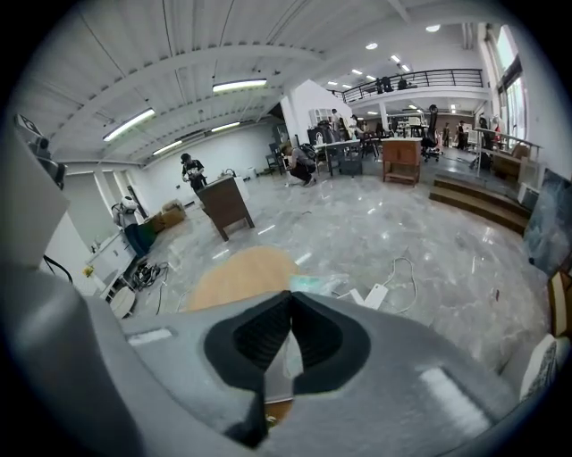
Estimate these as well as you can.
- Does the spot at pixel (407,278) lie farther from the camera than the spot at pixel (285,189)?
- No.
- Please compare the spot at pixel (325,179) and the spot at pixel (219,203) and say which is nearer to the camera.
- I'd say the spot at pixel (219,203).
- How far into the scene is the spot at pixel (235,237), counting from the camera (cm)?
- Somewhere near 179 centimeters.
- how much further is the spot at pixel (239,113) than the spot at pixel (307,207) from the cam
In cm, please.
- The gap is 197 centimeters.
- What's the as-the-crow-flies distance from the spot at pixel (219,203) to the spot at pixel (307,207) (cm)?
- Just about 122 centimeters.
